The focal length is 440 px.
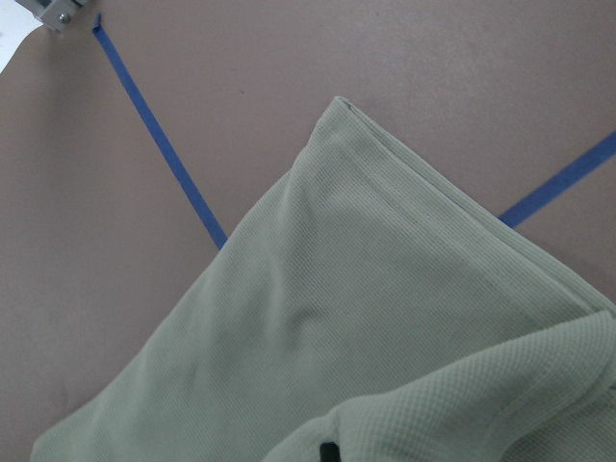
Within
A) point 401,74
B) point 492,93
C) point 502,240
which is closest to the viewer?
point 502,240

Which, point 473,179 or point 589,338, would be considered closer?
point 589,338

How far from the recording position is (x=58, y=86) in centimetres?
40.3

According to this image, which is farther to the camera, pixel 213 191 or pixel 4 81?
pixel 4 81

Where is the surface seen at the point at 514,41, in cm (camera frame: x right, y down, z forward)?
(12.1, -11.1, 26.2)

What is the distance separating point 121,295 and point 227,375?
0.354 feet

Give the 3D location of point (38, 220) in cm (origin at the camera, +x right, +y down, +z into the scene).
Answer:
(-23.2, -0.7, 38.0)

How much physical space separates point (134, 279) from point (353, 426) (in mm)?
217

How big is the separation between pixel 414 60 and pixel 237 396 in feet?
0.787

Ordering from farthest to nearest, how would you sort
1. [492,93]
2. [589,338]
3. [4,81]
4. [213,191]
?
[4,81] → [213,191] → [492,93] → [589,338]

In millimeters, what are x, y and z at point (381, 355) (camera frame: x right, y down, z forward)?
(41, 72, 253)

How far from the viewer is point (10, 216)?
39.4cm

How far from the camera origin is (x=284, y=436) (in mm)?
265

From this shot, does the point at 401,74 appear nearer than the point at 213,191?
Yes

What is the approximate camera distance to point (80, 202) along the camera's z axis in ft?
1.200

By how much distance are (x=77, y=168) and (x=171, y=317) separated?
0.539 feet

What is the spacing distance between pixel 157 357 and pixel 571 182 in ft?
0.909

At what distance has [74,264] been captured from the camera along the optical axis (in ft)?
1.167

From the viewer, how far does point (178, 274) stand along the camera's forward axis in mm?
316

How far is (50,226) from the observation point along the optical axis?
374 millimetres

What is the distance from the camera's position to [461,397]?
18.2 cm

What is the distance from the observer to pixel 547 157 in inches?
9.56

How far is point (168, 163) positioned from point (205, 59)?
86 mm
